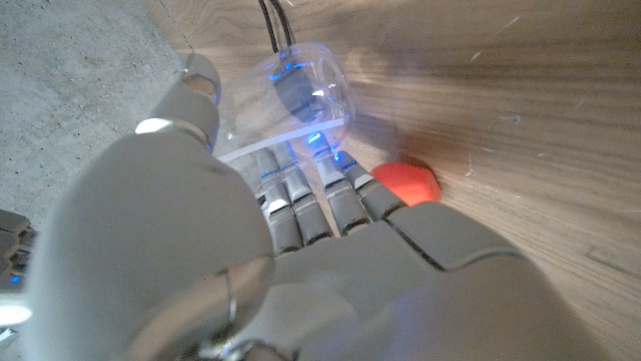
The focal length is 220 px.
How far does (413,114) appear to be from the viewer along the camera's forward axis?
0.160 m

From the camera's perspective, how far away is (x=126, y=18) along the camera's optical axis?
60.7 centimetres

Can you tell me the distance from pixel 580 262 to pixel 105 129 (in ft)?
3.118

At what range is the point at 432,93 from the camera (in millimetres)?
138

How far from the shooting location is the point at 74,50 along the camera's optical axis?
0.571 meters

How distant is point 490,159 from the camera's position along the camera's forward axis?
138 millimetres

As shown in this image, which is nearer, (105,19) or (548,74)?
(548,74)

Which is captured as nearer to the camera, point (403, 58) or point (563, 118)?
point (563, 118)

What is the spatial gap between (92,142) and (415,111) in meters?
0.866

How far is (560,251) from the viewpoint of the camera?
0.142 meters

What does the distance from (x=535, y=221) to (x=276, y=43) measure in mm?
246

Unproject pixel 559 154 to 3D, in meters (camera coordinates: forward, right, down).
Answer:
(0.109, 0.119, -0.014)

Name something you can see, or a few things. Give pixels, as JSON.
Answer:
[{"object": "bottle", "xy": [323, 84]}]

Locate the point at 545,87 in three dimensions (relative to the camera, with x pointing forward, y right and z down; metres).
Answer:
(0.097, 0.099, -0.039)

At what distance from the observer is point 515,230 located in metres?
0.158

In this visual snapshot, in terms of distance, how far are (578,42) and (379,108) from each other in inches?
4.32

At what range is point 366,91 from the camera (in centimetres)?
18.1
